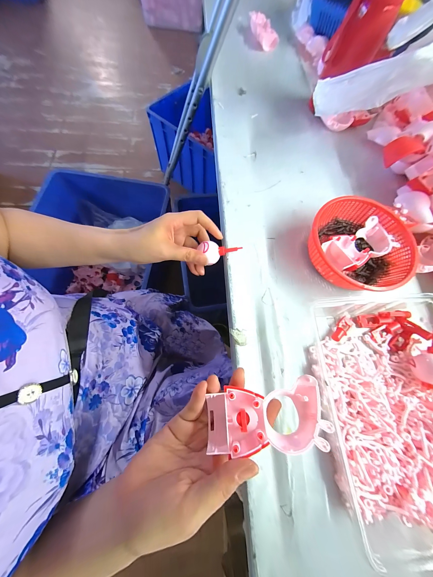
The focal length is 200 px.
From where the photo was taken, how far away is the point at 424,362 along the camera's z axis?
0.227 meters

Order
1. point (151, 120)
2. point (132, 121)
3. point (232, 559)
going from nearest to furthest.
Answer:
point (232, 559) → point (151, 120) → point (132, 121)

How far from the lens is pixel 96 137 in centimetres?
137.5

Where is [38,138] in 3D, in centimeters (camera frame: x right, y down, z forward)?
(-120.8, -101.5, 135.3)

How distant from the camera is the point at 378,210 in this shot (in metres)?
0.285

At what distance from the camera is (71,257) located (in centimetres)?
29.2

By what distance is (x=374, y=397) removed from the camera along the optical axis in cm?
21.9

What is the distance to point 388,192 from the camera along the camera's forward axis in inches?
14.35

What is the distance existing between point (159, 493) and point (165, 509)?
0.011 meters

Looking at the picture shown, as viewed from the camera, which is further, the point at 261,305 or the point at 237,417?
the point at 261,305

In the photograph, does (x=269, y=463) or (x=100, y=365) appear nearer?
(x=269, y=463)

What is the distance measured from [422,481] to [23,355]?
0.396 m

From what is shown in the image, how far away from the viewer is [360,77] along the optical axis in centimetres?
26.6

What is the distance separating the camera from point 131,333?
0.371 metres

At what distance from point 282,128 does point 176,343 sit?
0.501m

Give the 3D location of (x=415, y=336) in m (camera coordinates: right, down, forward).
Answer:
(0.252, 0.060, 0.253)

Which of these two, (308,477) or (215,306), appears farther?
(215,306)

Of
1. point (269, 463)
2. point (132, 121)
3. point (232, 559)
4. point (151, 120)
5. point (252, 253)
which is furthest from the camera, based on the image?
point (132, 121)

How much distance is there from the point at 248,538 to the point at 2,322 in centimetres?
30.4

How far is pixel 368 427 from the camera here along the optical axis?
0.214 m

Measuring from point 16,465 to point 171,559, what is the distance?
1.008 m

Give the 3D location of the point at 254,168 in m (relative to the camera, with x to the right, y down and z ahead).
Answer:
(0.067, -0.211, 0.351)

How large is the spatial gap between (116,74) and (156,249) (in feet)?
7.799
